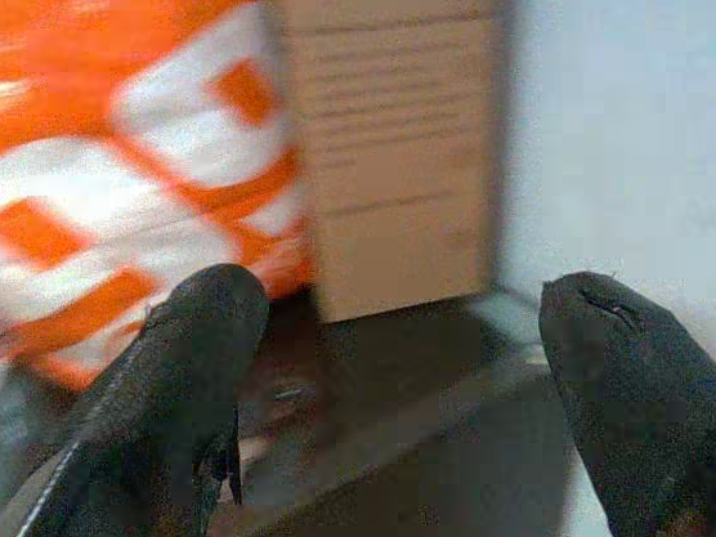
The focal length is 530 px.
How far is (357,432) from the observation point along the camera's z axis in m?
0.439

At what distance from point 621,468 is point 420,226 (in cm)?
45.1

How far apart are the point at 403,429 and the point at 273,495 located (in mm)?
116

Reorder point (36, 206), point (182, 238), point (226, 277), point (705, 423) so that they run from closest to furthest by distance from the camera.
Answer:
point (705, 423) → point (226, 277) → point (36, 206) → point (182, 238)

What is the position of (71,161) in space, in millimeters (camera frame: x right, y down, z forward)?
(-225, -84, 402)

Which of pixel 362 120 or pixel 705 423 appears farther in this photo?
pixel 362 120

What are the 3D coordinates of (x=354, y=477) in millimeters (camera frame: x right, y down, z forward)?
(-3, 163, 407)

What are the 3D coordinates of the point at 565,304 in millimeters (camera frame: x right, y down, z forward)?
(36, 6, 90)

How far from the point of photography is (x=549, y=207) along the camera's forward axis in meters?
0.524

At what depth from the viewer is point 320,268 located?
0.530m

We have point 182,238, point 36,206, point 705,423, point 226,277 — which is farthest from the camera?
point 182,238

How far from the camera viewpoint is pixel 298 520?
38.4 centimetres

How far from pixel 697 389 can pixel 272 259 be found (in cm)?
48.0

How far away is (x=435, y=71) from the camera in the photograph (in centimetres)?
44.8

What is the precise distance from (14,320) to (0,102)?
0.613 ft

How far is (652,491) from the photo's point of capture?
0.067 metres

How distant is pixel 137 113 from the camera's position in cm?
40.7

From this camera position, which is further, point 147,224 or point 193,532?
point 147,224

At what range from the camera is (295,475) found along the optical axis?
1.340ft

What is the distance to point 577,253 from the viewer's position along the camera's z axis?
51.3cm

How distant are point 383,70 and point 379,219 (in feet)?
0.452

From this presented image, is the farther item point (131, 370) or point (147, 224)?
point (147, 224)

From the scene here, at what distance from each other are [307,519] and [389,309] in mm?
235
